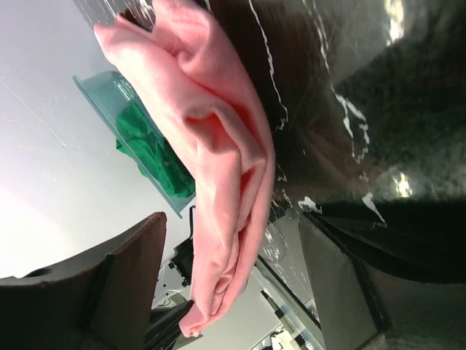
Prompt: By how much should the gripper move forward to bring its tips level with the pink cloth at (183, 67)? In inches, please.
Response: 1.2 inches

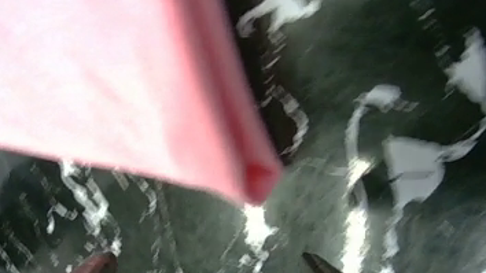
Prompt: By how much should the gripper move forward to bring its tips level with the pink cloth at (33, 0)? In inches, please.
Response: 2.5 inches

